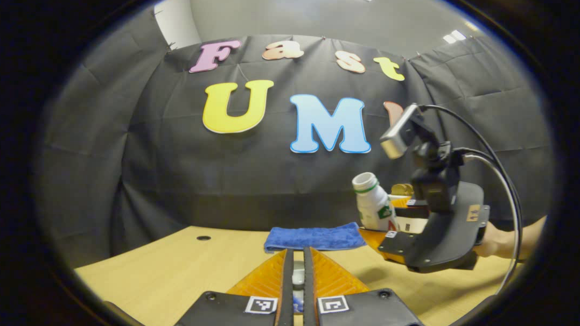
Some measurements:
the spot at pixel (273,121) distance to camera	0.758 m
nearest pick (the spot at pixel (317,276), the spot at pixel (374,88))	The spot at pixel (317,276)
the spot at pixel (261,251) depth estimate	0.483 m
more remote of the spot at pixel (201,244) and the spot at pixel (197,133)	The spot at pixel (197,133)
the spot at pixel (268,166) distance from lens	0.722 m
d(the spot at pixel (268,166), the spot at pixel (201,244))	0.453 m
